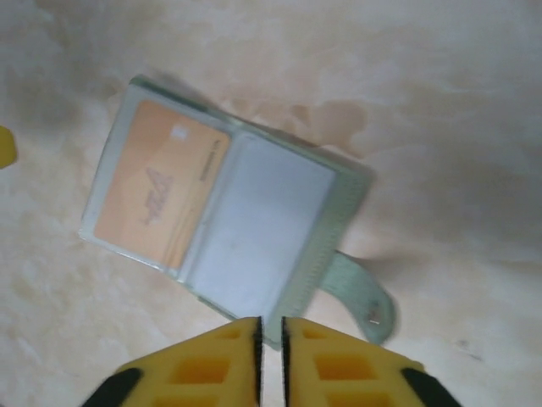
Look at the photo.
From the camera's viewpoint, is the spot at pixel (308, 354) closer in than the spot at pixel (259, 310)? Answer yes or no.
Yes

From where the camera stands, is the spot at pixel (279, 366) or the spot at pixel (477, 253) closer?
The spot at pixel (477, 253)

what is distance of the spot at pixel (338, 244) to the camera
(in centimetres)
17.5 cm

